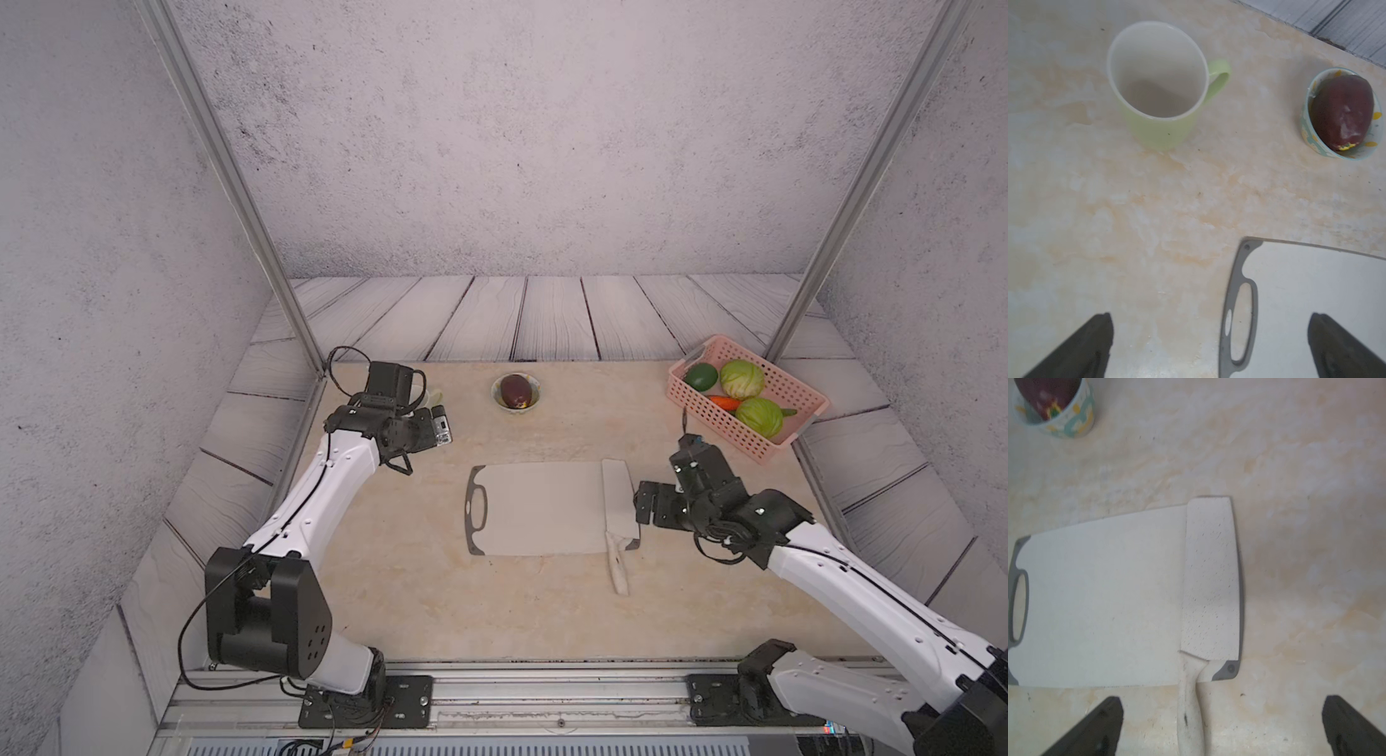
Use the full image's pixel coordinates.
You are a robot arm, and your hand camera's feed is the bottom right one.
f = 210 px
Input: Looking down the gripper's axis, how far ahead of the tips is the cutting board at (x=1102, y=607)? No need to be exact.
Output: 0.16 meters forward.
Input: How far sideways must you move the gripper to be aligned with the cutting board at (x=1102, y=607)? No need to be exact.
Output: I'd say 0.15 meters left.
